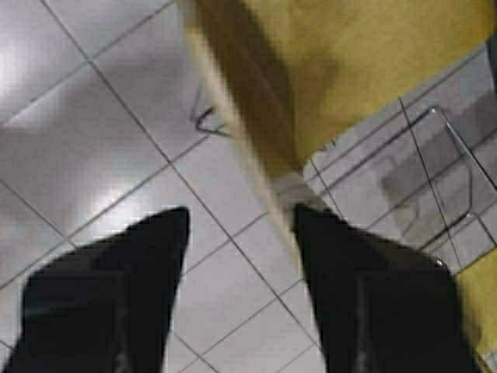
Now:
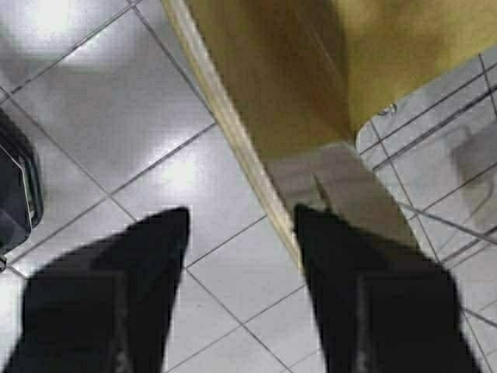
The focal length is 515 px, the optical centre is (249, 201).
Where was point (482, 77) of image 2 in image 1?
[402, 114]
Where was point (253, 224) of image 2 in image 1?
[206, 258]
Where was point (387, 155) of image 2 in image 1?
[325, 186]
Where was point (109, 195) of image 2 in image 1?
[66, 238]
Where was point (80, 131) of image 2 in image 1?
[37, 179]
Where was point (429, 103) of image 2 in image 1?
[358, 138]
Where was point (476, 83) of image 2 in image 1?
[397, 120]
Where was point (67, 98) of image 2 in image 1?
[24, 147]
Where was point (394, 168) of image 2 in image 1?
[332, 198]
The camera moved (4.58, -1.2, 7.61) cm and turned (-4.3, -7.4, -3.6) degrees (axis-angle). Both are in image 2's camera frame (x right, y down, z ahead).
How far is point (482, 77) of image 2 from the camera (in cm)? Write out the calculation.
Match in image 1: (402, 114)
Lens distortion: small
Without the rotation = (402, 114) rotated by (4.3, 7.4, 3.6) degrees = (488, 81)
Shift in x = 488 - 482 = 6 px, too small to triangulate
Estimated depth ≈ 111.1 cm
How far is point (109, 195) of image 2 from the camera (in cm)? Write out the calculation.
Match in image 1: (66, 238)
Lens distortion: small
Without the rotation = (66, 238) rotated by (4.3, 7.4, 3.6) degrees = (138, 190)
Shift in x = 138 - 109 = 29 px
Pixels from centre = 138 - 249 = -111 px
Depth = (focal length × move right - pixels from centre × move ahead) / shift = (515 × 4.58 - (-111) × 7.61) / 29 = (2358.7 - (-844.71)) / 29 = 3203.41 / 29 = 110.5 cm
